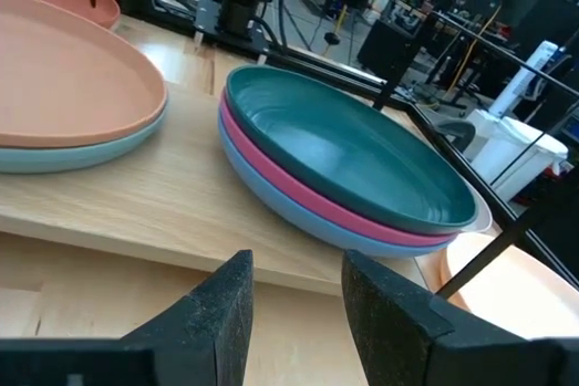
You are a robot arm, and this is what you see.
To slide the peach plate located at (27,72) away from the centre of the photo, which side of it should you push on, left or right?
A) right
B) left
Answer: A
If the centre marker had to be moved to sit on the peach plate located at (27,72), should the marker go right or left?
A) right
B) left
Answer: B
